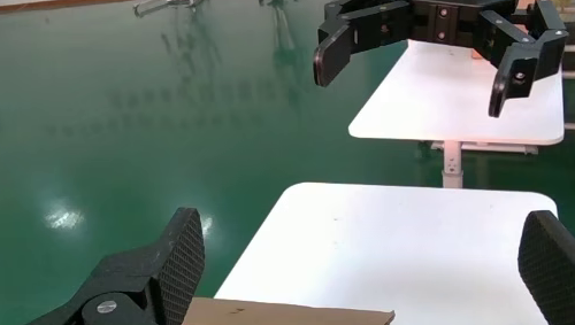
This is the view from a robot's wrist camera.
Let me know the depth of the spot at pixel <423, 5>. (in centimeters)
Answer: 30.9
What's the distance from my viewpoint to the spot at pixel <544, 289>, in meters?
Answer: 0.136
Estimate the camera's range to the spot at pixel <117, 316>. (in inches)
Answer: 4.2
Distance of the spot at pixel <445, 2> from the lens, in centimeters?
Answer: 30.4
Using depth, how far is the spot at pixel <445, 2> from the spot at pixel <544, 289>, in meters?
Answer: 0.216
